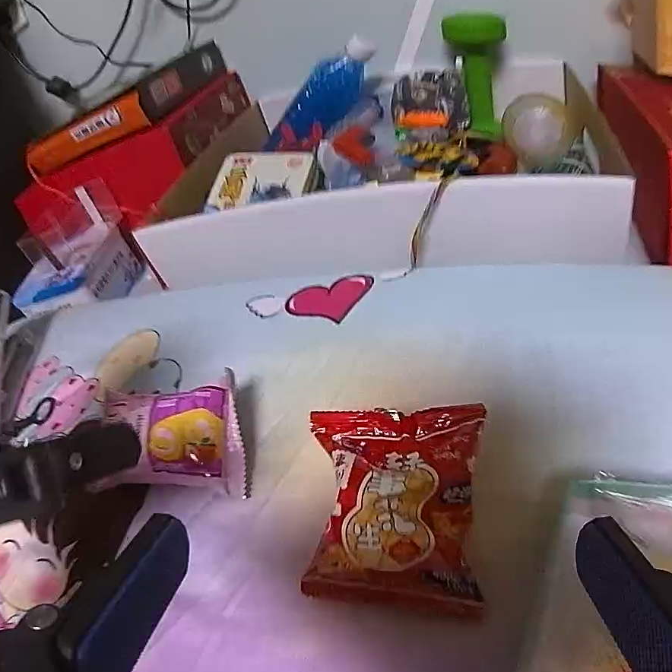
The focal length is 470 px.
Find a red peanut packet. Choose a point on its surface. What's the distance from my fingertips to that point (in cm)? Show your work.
Where the fingertips would meet: pixel (382, 509), depth ≈ 12.9 cm
Red peanut packet: pixel (397, 502), depth ≈ 16.5 cm
Ahead = object depth − fingertip depth = 16.5 − 12.9 = 3.6 cm
Right of the fingertips ≈ 0.6 cm
Down from the fingertips ≈ 0.8 cm
Straight-line distance = √(ahead² + right² + down²) = √(3.6² + 0.6² + 0.8²) = 3.7 cm
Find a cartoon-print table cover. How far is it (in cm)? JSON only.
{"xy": [447, 339], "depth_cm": 25.8}
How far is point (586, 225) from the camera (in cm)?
28.6
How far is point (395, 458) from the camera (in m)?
0.173
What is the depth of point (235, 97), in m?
0.523
